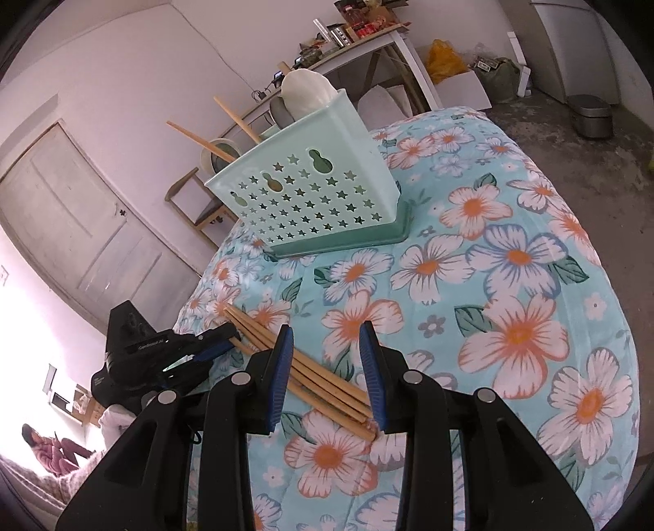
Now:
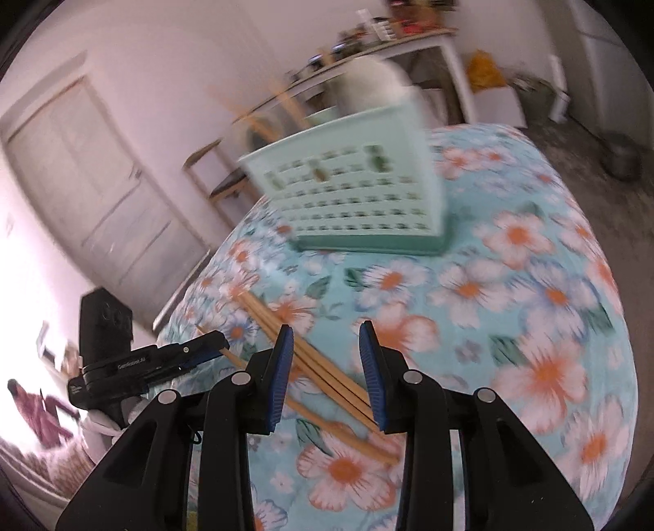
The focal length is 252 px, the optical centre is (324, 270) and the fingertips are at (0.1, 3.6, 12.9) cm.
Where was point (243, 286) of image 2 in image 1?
[226, 301]
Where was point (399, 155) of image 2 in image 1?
[339, 153]
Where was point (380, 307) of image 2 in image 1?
[347, 298]
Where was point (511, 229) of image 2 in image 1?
[467, 203]
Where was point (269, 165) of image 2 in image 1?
[230, 185]
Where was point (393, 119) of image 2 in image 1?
[325, 121]
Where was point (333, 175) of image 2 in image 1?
[286, 183]
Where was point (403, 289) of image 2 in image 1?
[367, 278]
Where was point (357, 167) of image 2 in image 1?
[305, 172]
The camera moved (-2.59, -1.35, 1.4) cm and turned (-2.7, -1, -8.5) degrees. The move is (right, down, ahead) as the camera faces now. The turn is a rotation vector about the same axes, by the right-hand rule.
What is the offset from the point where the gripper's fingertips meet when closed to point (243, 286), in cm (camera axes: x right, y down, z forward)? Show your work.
In image 1: (226, 301)
Lens distortion: too large to triangulate
Depth by eye ≈ 31.4 cm
Right of the camera ≈ -10.5 cm
Down from the camera ≈ 2.1 cm
From the fingertips = (right, down, depth) - fingertips = (-10.5, 2.1, 31.4) - (0.1, 3.6, 12.9) = (-10.6, -1.5, 18.5) cm
Between the fingers? no
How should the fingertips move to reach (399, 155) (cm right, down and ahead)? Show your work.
In image 1: (339, 153)
Lens distortion: too large to triangulate
Depth by eye ≈ 15.9 cm
Right of the camera ≈ 5.4 cm
Down from the camera ≈ -8.1 cm
From the fingertips = (right, down, depth) - fingertips = (5.4, -8.1, 15.9) - (0.1, 3.6, 12.9) = (5.3, -11.7, 3.0) cm
Between the fingers? no
